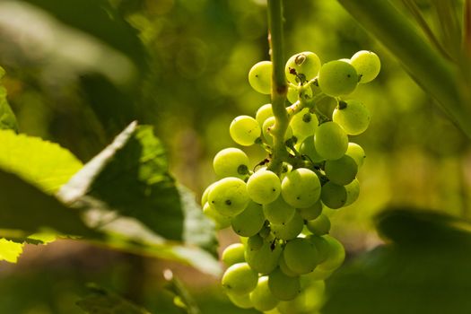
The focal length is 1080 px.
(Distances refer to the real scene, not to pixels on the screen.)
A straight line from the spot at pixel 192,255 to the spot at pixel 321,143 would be 0.13m long.
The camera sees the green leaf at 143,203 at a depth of 0.36m.
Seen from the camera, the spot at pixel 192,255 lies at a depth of 0.37m.
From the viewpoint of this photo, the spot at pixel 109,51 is 0.35m away.
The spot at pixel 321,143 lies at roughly 0.48m from the camera.
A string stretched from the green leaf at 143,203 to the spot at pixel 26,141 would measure 0.07m.
